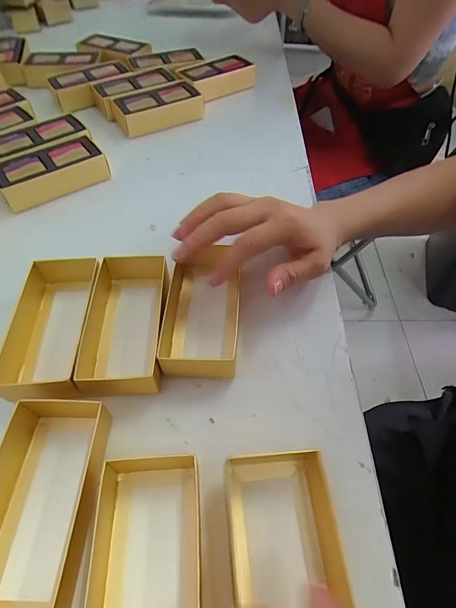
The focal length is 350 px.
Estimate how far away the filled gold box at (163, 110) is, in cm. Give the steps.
Edges: (114, 120), (203, 97)
Actual size ≈ 12.9 cm
Size in pixels = sqrt((203 - 114)^2 + (120 - 97)^2) = 92 px
Distance from the camera = focal length * actual size / size in pixels = 350 * 12.9 / 92 = 49.1 cm
